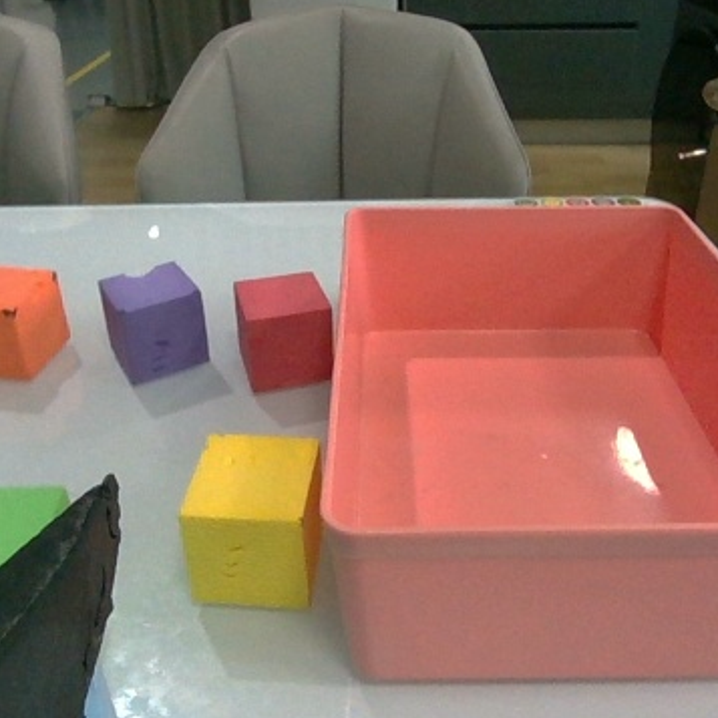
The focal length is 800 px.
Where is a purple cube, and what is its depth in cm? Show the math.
Position in the image: (153, 310)
Edge pixels: (145, 277), (169, 372)
Size in pixels = √((169 − 145)² + (372 − 277)²) = 98 px
Real size ≈ 7.2 cm
Depth = focal length × real size / size in pixels = 800 × 7.2 / 98 = 58.8 cm
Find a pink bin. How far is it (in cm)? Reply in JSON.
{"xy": [578, 415], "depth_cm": 53.8}
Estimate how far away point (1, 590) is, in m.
0.079
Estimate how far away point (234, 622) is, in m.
0.400
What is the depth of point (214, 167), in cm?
101.3
